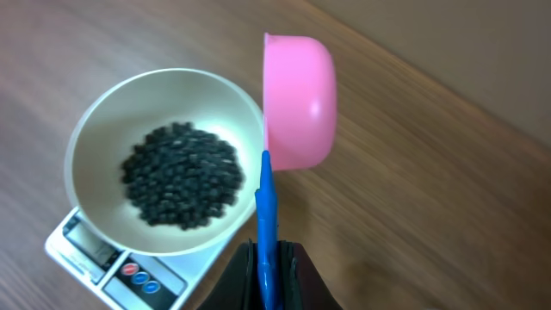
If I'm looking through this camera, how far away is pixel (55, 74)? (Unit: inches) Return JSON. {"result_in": 14.3}
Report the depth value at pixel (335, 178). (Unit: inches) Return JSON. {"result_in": 13.7}
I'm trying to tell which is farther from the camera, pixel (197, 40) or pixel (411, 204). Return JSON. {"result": "pixel (197, 40)"}
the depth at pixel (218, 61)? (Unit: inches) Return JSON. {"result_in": 15.3}
